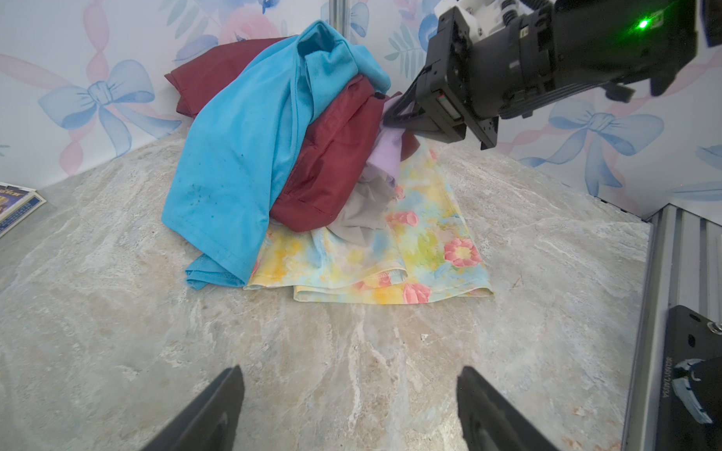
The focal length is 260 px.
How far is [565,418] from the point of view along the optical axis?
0.253 meters

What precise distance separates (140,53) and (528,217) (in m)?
0.647

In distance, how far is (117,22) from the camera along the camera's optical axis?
1.206 feet

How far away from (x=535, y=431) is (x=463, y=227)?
0.325m

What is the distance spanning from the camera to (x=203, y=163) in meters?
0.314

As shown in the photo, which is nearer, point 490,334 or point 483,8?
point 483,8

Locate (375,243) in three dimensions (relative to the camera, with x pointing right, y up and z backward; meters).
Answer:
(0.018, -0.022, -0.333)

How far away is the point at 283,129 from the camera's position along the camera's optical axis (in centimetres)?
30.7

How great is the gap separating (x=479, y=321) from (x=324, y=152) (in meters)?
0.252

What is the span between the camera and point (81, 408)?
0.715 ft

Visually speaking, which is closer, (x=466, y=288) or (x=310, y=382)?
(x=310, y=382)

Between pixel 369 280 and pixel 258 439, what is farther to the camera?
pixel 369 280

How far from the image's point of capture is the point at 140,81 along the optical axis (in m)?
0.417

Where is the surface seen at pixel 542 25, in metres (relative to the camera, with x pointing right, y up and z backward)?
(0.118, 0.122, -0.179)

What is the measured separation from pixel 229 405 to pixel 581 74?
0.249 m

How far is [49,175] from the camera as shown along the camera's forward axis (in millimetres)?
381

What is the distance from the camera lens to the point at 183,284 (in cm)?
29.4

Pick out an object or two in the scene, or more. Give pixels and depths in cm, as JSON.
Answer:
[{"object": "turquoise cloth", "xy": [240, 152], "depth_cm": 31.0}, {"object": "pale lilac cloth", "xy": [386, 152], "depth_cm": 29.1}, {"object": "pastel floral sheet", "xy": [427, 250], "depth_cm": 35.1}]
